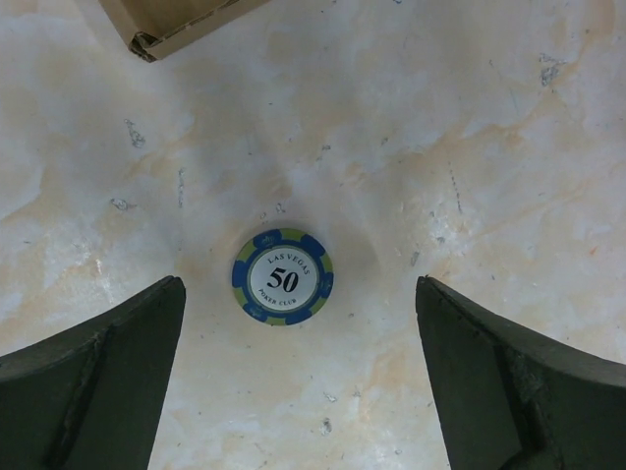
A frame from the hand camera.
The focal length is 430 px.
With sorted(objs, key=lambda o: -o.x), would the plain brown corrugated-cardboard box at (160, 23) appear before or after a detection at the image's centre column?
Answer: after
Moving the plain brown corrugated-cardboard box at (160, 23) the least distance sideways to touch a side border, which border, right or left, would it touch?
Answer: left
